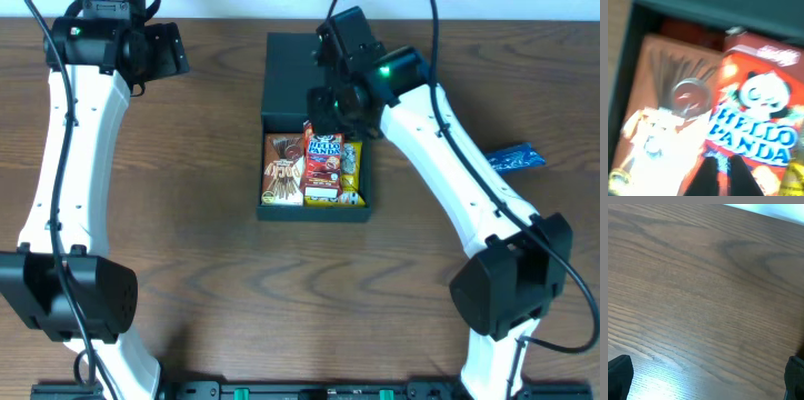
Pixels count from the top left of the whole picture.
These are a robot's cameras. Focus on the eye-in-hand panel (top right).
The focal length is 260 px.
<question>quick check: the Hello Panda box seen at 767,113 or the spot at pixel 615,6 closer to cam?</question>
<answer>Hello Panda box seen at 767,113</answer>
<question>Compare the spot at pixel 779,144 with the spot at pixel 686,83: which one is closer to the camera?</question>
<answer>spot at pixel 779,144</answer>
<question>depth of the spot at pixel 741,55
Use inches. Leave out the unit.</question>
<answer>7.0</answer>
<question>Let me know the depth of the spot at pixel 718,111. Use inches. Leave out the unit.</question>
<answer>7.3</answer>
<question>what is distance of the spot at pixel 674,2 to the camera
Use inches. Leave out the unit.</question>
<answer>7.3</answer>
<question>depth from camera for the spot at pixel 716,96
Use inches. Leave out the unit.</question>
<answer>7.3</answer>
